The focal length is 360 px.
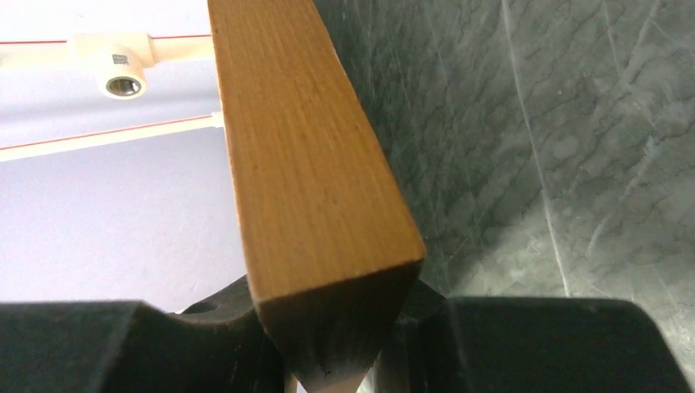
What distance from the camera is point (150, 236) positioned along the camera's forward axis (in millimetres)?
716

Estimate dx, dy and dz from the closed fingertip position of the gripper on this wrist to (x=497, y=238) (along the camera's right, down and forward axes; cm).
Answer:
(7.2, 0.2, 1.5)

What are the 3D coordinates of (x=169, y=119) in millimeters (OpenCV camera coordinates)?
(-393, -160, 753)

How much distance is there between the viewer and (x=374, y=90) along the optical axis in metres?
0.230

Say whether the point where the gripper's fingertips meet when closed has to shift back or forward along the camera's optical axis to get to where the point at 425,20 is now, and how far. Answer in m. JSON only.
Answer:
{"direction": "forward", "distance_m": 0.020}

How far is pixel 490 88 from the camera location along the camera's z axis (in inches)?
5.72

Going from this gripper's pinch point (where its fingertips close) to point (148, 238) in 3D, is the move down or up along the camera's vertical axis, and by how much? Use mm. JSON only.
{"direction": "down", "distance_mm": 70}

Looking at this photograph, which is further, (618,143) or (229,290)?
(618,143)

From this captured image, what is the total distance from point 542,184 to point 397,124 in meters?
0.100

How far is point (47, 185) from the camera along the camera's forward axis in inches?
27.88

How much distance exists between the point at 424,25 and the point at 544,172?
9.1 cm

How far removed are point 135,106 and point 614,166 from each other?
82.4cm

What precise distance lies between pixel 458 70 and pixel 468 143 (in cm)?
3.3

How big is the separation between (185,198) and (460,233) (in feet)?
2.337

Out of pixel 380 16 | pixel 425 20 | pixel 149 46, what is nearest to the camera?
pixel 425 20

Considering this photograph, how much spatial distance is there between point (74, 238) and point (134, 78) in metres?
0.531

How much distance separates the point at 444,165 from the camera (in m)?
0.185

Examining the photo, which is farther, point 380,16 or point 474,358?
point 380,16

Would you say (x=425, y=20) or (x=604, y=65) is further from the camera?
(x=425, y=20)

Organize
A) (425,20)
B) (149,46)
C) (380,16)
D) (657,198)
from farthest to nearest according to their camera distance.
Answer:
1. (149,46)
2. (380,16)
3. (425,20)
4. (657,198)

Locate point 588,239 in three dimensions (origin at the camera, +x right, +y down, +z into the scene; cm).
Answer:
(8.3, 1.6, 12.4)

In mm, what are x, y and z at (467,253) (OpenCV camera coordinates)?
(60, 31, 187)

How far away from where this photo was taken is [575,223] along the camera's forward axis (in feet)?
0.416

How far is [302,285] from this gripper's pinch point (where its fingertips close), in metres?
0.105

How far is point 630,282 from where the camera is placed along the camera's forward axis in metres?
0.115

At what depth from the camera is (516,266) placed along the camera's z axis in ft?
0.518

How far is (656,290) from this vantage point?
0.109m
